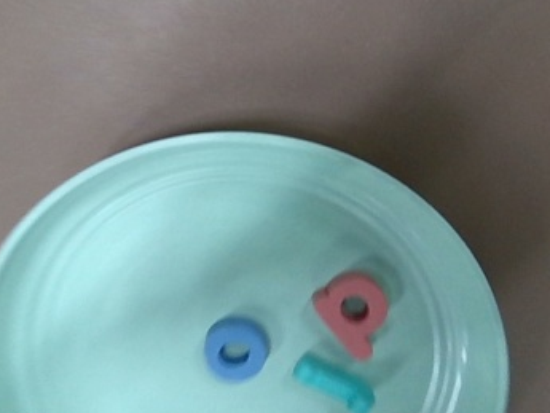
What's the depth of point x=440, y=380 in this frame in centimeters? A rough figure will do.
about 24 cm
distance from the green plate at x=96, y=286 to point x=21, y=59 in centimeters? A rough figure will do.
about 9 cm
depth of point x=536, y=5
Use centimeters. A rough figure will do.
about 22 cm
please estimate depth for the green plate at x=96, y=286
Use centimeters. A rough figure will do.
about 24 cm
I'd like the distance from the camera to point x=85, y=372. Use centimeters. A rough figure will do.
about 25 cm
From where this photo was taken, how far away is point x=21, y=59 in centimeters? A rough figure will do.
about 22 cm
